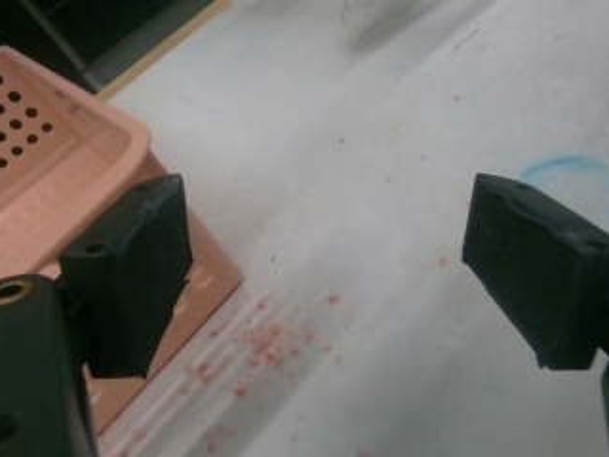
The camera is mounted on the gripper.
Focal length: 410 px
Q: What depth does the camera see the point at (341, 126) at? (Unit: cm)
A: 23.4 cm
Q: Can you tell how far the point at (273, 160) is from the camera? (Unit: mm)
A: 239 mm
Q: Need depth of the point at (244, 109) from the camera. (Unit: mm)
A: 287 mm
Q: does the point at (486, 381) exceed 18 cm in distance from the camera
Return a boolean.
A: false
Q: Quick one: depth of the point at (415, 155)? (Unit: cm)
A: 19.9 cm
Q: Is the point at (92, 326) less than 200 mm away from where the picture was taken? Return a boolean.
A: true
